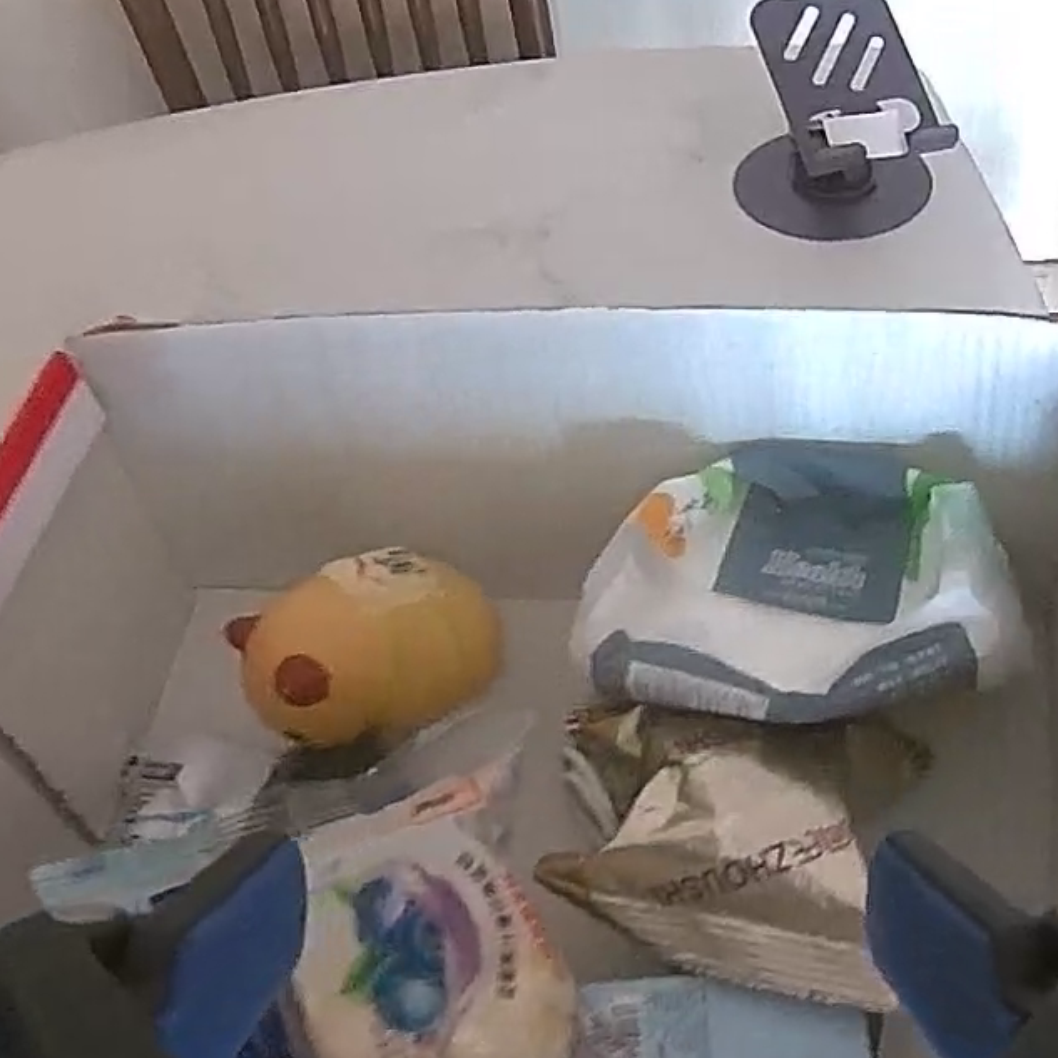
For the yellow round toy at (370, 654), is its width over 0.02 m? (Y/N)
Y

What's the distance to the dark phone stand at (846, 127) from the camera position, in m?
0.444 m

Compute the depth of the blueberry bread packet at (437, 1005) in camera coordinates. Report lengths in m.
0.235 m

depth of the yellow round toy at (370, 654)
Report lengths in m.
0.305 m

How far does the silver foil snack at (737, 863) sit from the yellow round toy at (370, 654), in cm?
10.5 cm

